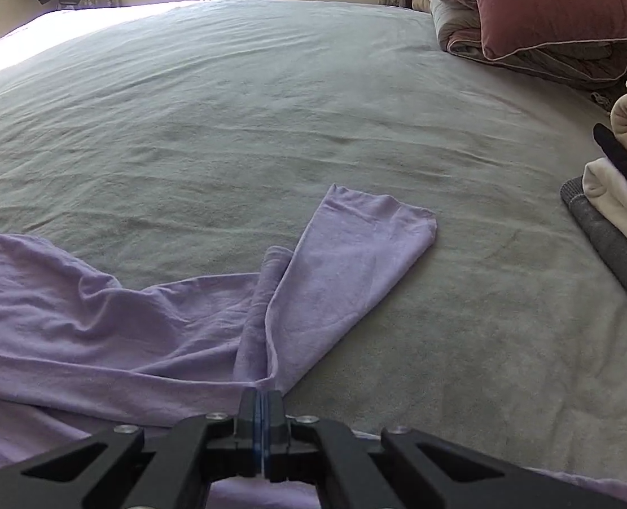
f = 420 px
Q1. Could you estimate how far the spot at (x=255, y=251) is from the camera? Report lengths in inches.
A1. Approximately 12 in.

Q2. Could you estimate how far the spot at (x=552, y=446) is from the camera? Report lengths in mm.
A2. Approximately 192 mm.

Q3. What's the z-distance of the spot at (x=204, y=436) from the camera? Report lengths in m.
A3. Approximately 0.08 m.

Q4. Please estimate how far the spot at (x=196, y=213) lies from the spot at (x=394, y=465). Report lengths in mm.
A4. Approximately 286 mm.

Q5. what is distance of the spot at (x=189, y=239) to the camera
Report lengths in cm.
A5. Approximately 30 cm.

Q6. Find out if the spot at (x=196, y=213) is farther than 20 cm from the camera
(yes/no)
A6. Yes.

